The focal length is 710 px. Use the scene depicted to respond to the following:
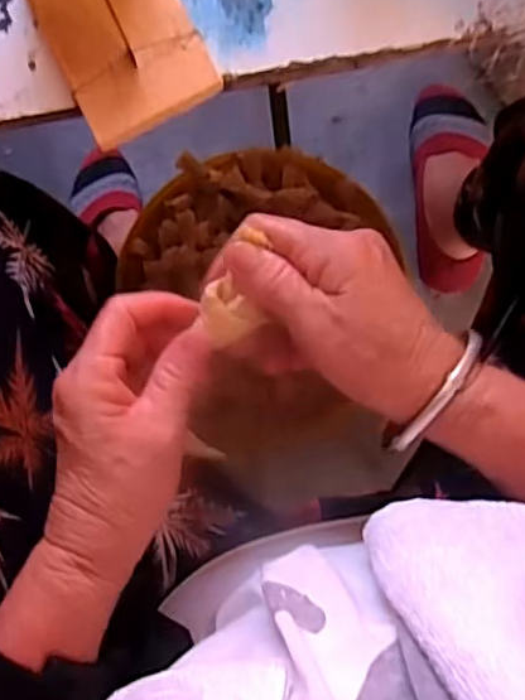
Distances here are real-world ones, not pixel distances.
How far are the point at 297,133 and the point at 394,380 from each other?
0.611 m

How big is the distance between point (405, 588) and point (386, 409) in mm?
78

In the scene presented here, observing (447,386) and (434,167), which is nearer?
(447,386)

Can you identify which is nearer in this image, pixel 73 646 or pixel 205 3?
pixel 73 646

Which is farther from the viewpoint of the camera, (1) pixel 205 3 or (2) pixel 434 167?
(2) pixel 434 167

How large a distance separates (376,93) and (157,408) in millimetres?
664

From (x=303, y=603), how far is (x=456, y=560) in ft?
0.208

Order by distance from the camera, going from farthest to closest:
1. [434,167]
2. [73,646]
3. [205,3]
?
[434,167], [205,3], [73,646]

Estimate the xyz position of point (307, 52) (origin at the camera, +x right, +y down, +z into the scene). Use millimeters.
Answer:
(22, -158, 377)

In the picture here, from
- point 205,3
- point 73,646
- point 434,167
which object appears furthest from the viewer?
point 434,167

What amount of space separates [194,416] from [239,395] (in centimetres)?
4.1

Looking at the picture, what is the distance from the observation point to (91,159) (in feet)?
2.771

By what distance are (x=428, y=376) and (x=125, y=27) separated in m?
0.238

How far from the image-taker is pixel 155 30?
368 mm

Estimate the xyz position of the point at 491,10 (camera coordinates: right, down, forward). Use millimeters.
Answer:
(116, -176, 376)

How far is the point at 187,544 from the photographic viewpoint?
0.431m

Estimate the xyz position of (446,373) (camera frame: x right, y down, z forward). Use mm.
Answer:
(77, 10, 316)

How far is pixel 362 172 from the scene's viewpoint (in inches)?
35.11

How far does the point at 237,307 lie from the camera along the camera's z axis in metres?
0.336

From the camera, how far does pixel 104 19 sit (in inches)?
14.32

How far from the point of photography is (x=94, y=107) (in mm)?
365

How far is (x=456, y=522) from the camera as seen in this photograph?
302 mm

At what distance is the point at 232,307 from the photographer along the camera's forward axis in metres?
0.335
